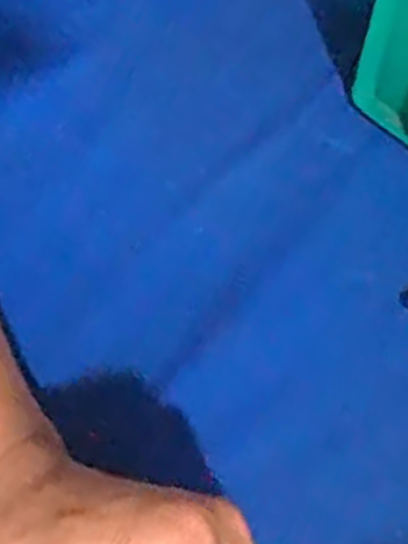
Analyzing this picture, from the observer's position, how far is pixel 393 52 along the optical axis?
1.482 ft

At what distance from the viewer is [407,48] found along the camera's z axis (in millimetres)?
443

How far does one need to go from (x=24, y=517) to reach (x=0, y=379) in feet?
0.202

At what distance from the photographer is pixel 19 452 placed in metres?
0.306

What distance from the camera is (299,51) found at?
1.694 ft

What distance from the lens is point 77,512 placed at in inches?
10.86

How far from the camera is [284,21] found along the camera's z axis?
0.525 metres

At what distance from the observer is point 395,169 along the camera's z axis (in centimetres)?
47.7

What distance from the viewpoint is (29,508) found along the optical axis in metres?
0.284

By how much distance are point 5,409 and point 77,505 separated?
2.14 inches

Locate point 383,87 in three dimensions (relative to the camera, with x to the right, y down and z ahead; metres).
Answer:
(0.095, -0.098, 0.471)

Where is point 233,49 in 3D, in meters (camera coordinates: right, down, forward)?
(0.018, -0.134, 0.531)

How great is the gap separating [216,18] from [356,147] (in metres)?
0.130

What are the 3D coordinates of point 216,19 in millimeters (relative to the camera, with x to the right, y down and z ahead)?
(8, -156, 543)

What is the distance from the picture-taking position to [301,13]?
0.526 m
